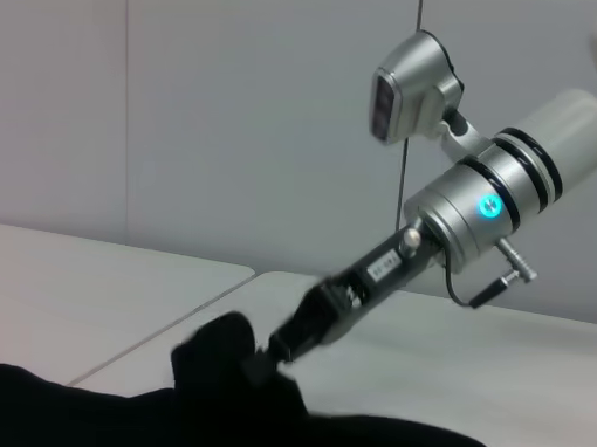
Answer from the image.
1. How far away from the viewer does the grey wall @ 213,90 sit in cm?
Roughly 90.4 cm
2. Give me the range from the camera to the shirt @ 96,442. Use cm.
Roughly 45.9 cm
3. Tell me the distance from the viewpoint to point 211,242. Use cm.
Roughly 95.2 cm
